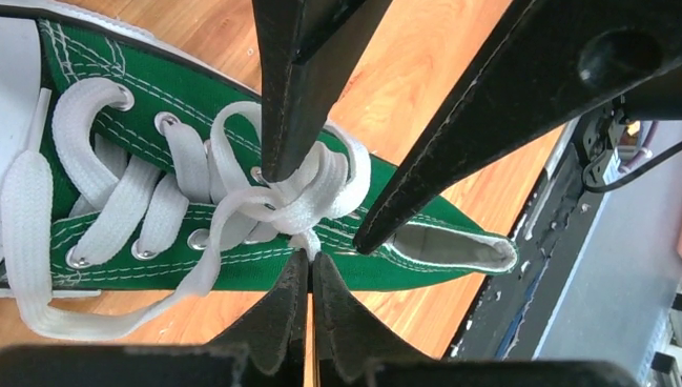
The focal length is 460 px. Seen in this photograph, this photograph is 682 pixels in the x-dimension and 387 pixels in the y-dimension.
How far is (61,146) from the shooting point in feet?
0.382

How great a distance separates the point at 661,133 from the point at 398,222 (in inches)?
23.93

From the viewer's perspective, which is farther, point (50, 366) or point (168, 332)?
point (168, 332)

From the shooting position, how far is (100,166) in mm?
120

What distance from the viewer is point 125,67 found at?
0.137 m

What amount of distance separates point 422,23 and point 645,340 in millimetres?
650

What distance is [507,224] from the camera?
1.222 feet

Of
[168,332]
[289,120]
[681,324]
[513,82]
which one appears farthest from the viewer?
[681,324]

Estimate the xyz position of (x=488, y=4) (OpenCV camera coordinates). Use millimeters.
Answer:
(100, -129, 320)

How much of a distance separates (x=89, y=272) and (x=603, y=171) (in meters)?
0.484

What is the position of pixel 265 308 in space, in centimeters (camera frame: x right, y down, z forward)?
(-1.6, 2.5, 9.6)

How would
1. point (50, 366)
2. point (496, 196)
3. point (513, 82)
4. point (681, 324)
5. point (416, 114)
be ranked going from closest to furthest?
point (50, 366)
point (513, 82)
point (416, 114)
point (496, 196)
point (681, 324)

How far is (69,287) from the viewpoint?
13.2 cm

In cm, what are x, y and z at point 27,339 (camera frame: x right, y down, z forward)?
(-11.3, 5.3, 15.5)

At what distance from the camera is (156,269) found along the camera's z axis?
0.140 meters

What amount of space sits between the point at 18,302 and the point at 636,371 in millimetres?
785

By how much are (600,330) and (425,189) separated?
0.561m

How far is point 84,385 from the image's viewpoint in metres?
0.031

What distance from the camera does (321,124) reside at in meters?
0.118

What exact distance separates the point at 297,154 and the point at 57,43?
7.5cm

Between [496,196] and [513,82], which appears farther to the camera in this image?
[496,196]

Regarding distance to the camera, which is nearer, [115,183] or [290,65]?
[290,65]

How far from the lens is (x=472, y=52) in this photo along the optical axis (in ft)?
1.031
